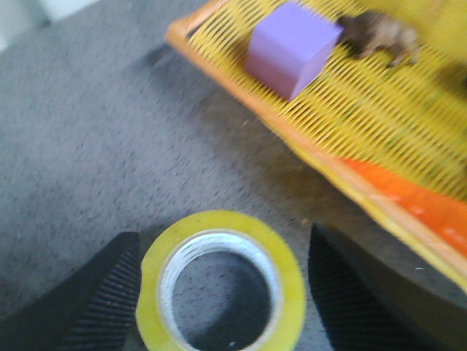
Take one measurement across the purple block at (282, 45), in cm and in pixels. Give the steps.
Physical span ≈ 8.0 cm
Opposite edges: (254, 30), (322, 68)
Apparent span = √((322 - 254)² + (68 - 30)²) = 78 px
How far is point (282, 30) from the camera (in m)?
0.333
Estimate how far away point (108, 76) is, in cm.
39.5
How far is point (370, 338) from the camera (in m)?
0.079
